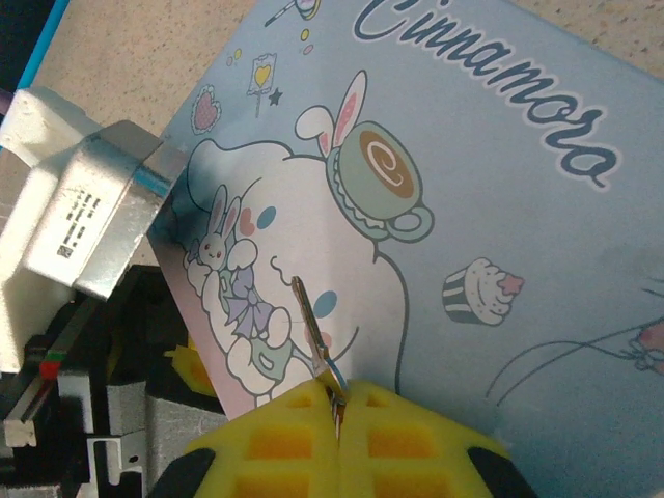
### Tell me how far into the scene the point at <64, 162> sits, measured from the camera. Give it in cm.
9.8

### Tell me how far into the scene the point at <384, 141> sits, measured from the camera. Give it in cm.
9.8

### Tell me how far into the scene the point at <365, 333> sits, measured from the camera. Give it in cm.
9.2

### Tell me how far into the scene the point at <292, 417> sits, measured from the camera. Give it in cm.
7.4

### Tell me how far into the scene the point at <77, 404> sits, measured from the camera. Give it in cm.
11.4

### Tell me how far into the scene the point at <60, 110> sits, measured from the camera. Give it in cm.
12.3

